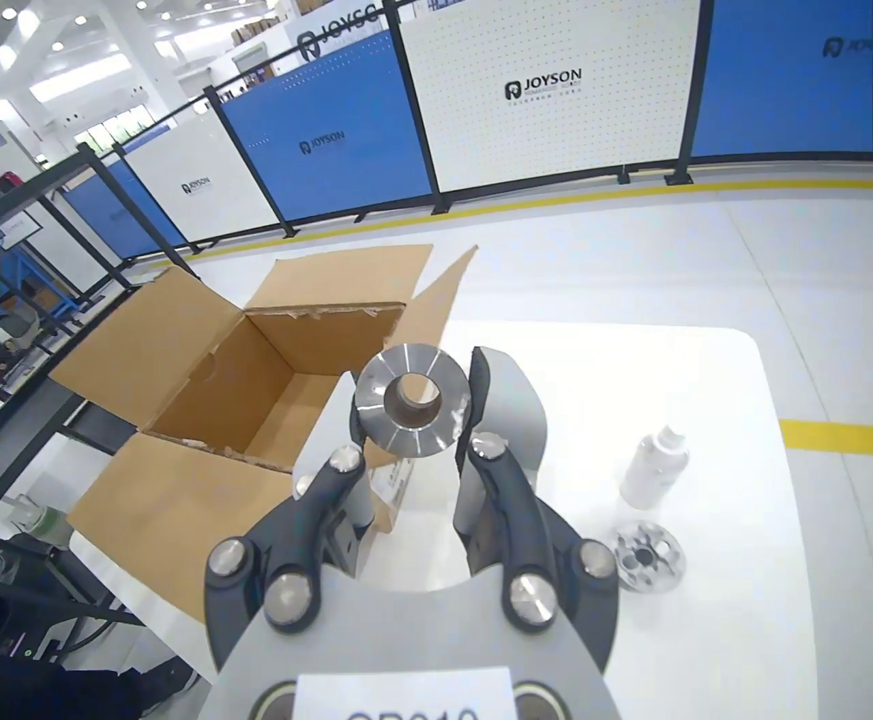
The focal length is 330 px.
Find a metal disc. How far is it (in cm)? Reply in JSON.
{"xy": [404, 426], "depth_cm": 10.7}
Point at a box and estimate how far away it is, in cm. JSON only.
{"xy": [226, 391], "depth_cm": 50.4}
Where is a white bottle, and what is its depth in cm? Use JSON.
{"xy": [659, 461], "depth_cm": 26.7}
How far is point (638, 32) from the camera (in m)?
1.456
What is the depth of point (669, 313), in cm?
126.1
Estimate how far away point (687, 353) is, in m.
0.418
